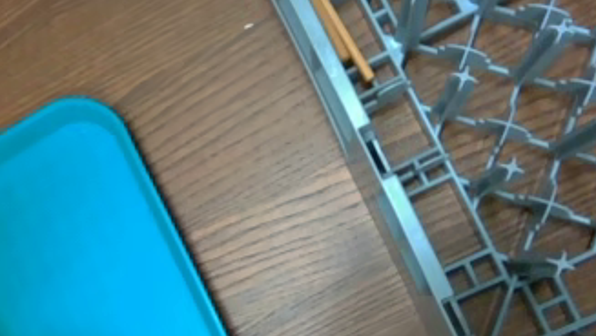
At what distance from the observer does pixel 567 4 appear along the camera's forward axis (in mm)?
409

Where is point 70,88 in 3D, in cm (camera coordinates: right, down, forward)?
(-17.5, -6.1, 44.7)

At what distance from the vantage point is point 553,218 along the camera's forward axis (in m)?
0.389

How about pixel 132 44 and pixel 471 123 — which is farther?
pixel 132 44

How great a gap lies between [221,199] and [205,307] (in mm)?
77

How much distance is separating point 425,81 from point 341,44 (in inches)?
2.46

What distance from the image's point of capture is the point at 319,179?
41.6cm

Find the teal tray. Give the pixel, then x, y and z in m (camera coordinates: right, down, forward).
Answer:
(22, 304), at (-0.209, 0.102, 0.422)

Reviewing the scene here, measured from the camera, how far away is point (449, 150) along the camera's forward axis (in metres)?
0.404

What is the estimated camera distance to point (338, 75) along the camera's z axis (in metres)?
0.319

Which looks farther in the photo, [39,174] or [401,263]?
[39,174]

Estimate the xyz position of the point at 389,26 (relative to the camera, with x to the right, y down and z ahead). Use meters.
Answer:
(0.059, -0.093, 0.413)

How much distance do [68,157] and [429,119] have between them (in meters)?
0.262

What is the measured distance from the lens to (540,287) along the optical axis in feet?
1.250

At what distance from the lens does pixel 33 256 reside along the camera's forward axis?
1.403 ft

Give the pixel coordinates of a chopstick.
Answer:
[327,15]

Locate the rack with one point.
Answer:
(533,176)

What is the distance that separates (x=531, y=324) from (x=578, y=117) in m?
0.133

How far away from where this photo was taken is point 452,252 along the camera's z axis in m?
0.393
